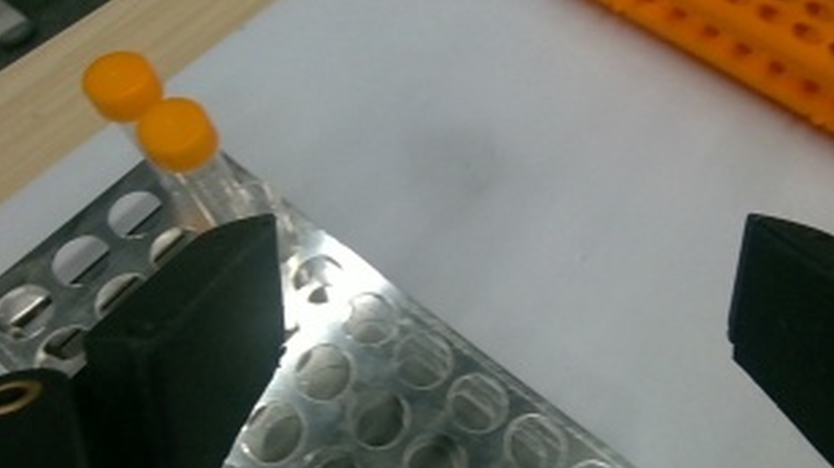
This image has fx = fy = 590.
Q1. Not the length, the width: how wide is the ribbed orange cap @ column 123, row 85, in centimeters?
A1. Around 2.0 centimeters across.

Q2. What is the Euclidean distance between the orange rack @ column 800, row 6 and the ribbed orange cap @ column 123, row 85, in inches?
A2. Estimated: 13.6 inches.

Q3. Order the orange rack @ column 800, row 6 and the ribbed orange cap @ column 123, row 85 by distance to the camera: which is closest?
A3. That would be the ribbed orange cap.

